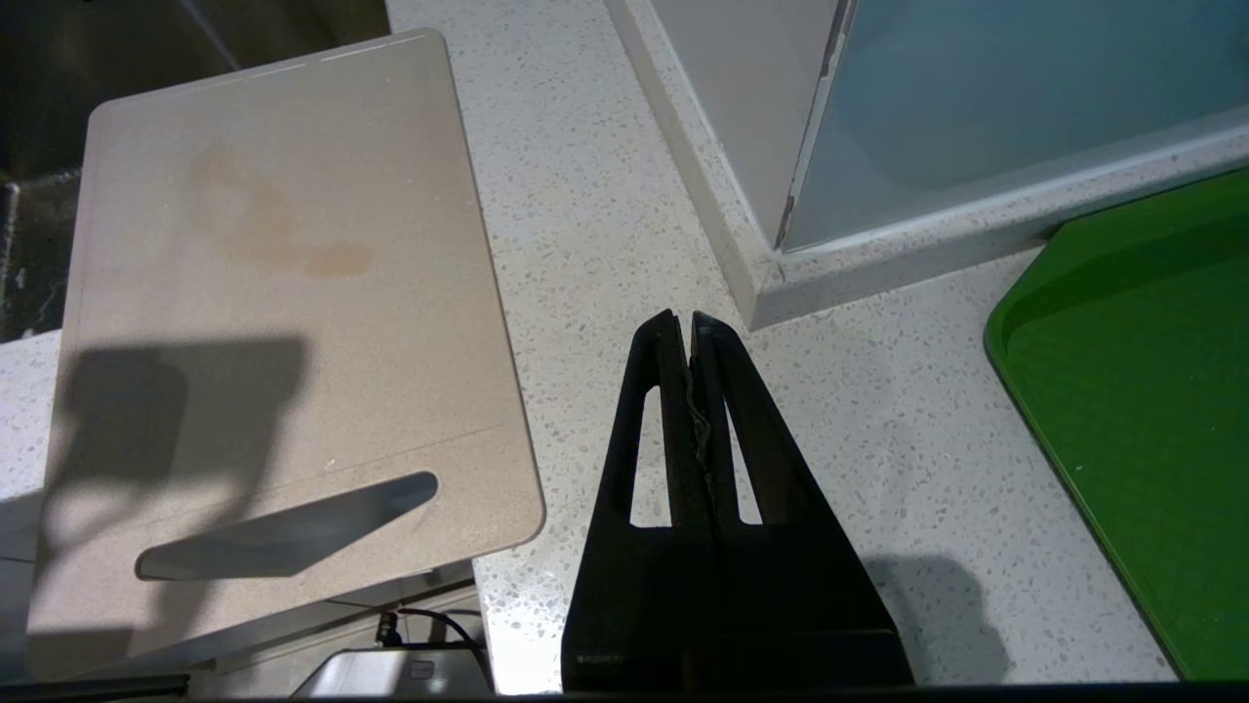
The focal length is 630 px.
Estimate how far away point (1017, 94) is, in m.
0.272
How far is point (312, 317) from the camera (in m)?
0.391
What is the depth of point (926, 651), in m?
0.299
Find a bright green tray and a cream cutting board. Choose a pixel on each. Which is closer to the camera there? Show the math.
Bright green tray: pixel (1141, 392), depth ≈ 34.3 cm
Cream cutting board: pixel (283, 322), depth ≈ 39.1 cm
Depths: 34.3 < 39.1
Closer: bright green tray
